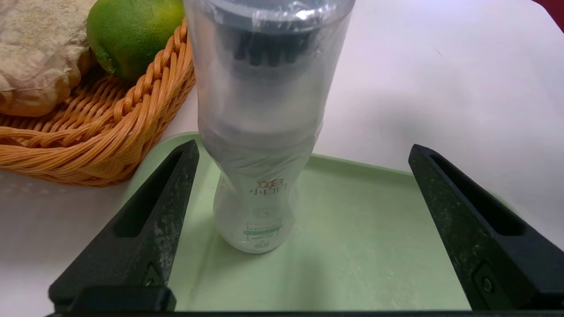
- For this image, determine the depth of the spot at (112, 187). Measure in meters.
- 0.195 meters
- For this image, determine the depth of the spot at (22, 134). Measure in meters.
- 0.110 meters
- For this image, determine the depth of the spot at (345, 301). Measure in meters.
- 0.165 meters
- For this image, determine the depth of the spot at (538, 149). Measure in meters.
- 0.251 meters
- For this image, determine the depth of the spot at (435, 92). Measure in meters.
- 0.285 meters
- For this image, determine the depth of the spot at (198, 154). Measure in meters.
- 0.126 meters
